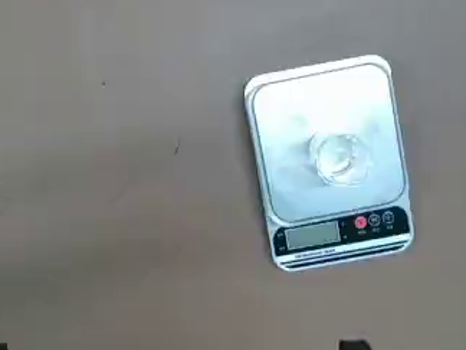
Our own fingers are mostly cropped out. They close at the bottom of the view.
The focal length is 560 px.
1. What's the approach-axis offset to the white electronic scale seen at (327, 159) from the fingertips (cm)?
About 39.8 centimeters along the axis.
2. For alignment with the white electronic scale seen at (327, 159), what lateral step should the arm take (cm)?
From here, 12.2 centimeters to the right.
